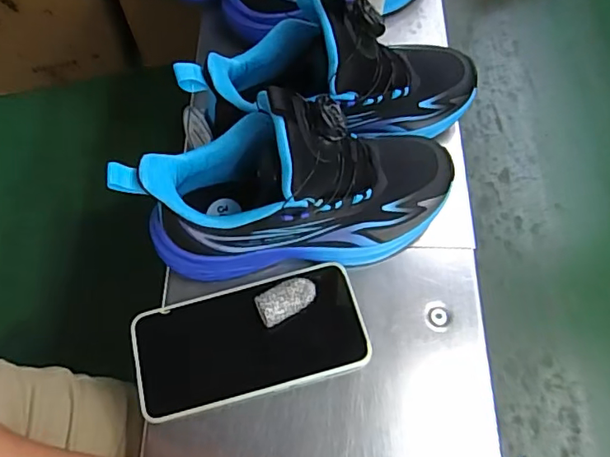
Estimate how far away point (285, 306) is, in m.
0.368
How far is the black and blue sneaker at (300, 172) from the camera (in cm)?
36.6
